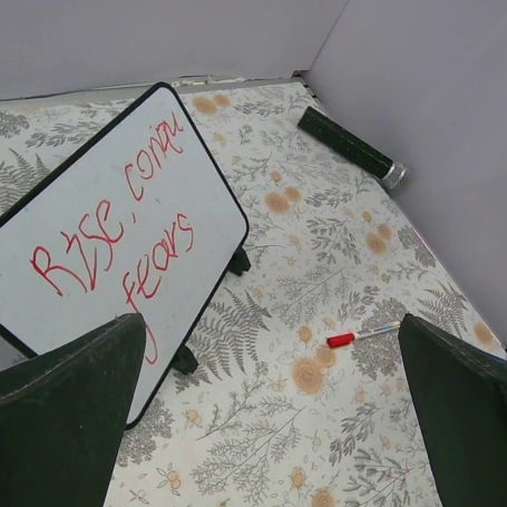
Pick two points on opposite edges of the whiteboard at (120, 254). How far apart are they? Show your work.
True size ~ 20.5 cm
Opposite edges: (48, 176), (190, 330)
Size in pixels = sqrt((190 - 48)**2 + (330 - 176)**2) = 209 px
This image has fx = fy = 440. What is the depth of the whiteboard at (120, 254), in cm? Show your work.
Distance = focal length * true size / size in pixels = 440 * 20.5 / 209 = 43.2 cm
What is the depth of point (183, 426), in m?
0.443
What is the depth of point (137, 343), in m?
0.144
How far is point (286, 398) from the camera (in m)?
0.509
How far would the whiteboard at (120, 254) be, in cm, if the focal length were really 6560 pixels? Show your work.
Distance = focal length * true size / size in pixels = 6560 * 20.5 / 209 = 643.4 cm
